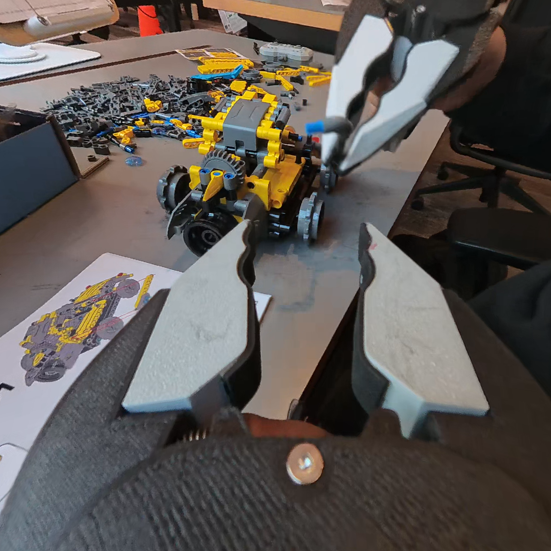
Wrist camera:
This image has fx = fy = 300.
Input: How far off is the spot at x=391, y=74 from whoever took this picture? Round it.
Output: about 20 cm
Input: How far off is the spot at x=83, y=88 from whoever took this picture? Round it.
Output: about 44 cm
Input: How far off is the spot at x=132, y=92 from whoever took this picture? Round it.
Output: about 43 cm
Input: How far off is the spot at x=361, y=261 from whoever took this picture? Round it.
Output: about 11 cm
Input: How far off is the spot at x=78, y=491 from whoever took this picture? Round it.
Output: about 6 cm
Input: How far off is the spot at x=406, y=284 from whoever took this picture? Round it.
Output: about 9 cm
